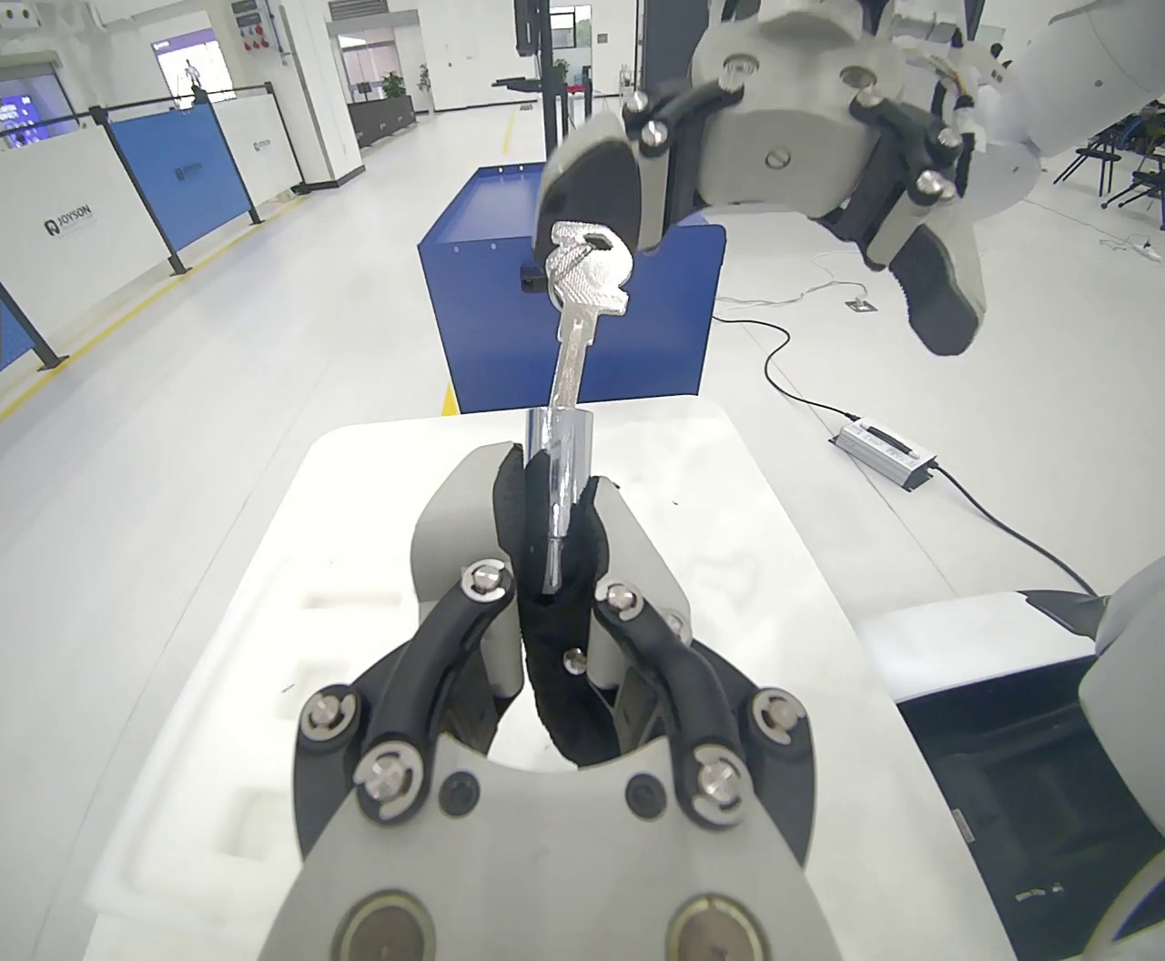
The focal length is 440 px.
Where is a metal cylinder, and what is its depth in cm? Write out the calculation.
Position in the image: (560, 431)
Opposite edges: (558, 409), (558, 587)
Apparent size = 587 - 409 = 178 px
Real size ~ 4.6 cm
Distance from the camera = focal length * real size / apparent size = 440 * 4.6 / 178 = 11.4 cm
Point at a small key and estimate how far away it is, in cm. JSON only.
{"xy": [588, 268], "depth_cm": 13.0}
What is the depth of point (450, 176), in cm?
494.9
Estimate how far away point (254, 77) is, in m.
4.37
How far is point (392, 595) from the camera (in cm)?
40.4
